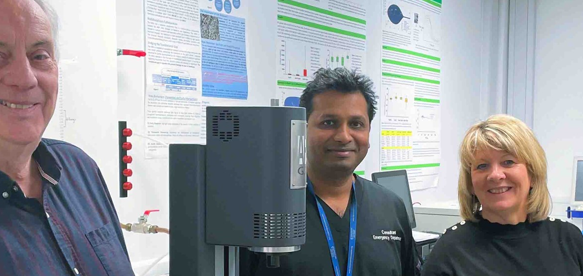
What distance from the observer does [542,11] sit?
539cm

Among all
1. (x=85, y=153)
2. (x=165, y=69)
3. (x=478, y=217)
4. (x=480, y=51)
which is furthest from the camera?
(x=480, y=51)

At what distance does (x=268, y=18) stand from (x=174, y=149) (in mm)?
1885

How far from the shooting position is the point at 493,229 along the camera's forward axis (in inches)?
71.6

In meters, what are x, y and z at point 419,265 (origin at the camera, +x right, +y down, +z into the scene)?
(0.40, 0.40, 2.03)

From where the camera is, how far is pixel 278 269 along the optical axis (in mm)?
1538

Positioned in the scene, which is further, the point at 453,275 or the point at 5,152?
the point at 453,275

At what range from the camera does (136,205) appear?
7.47 ft

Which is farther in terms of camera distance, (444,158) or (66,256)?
(444,158)

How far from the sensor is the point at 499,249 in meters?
1.78

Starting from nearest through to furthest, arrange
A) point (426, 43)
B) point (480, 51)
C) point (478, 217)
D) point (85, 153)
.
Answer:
point (85, 153)
point (478, 217)
point (426, 43)
point (480, 51)

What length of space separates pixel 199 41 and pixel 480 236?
1.36 meters

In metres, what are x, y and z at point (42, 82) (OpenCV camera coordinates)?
(-0.44, -0.10, 1.12)

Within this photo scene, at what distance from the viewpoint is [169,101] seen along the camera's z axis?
2.43 meters

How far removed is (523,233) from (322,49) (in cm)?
178

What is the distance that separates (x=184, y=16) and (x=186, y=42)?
0.34 feet

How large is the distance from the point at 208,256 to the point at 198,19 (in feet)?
5.20

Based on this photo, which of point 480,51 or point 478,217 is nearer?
point 478,217

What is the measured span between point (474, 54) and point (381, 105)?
1.58 meters

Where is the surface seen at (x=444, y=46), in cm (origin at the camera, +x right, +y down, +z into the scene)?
(110, -66, 464)

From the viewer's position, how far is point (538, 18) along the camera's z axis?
17.7 ft

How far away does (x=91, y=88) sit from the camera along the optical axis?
5.81ft

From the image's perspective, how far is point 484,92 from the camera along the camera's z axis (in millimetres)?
5259
